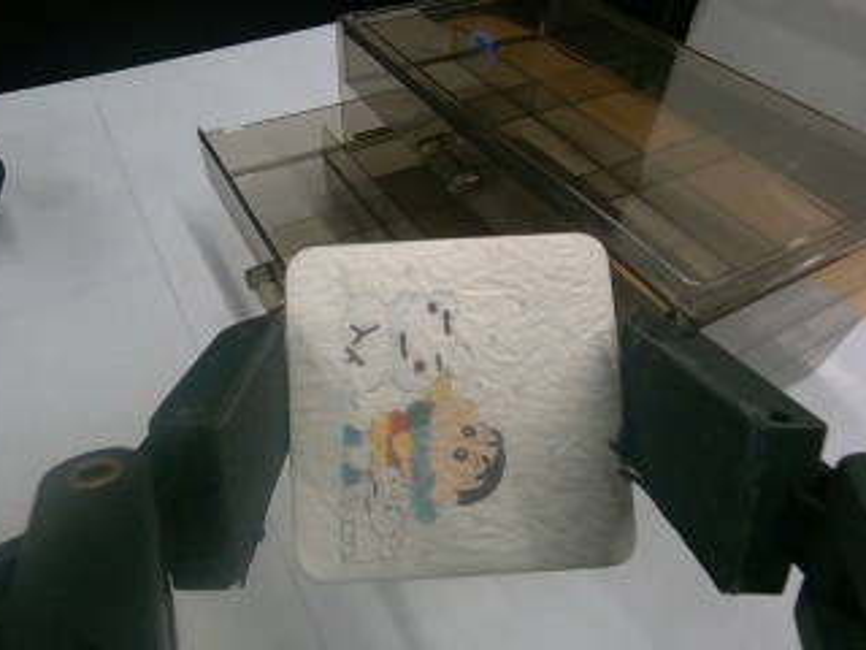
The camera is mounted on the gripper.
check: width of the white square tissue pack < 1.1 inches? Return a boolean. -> false
